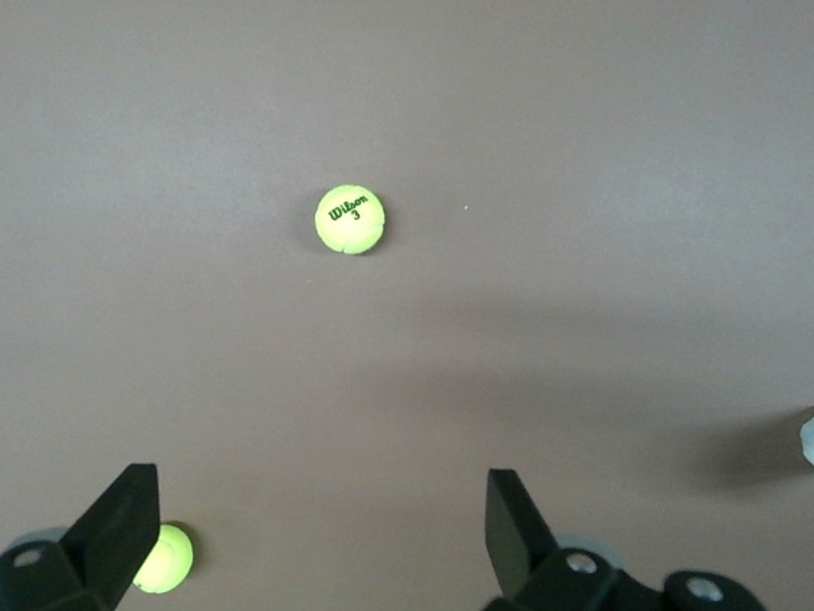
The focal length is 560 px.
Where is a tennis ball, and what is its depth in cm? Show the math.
Position in the image: (348, 214)
Opposite edges: (315, 219), (384, 219)
Size in pixels = 384 - 315 = 69 px
Real size ≈ 6.8 cm
Depth = focal length · real size / size in pixels = 560 · 6.8 / 69 = 55.2 cm
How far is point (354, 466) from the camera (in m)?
0.623
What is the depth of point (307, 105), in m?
0.587
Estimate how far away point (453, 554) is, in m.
0.630
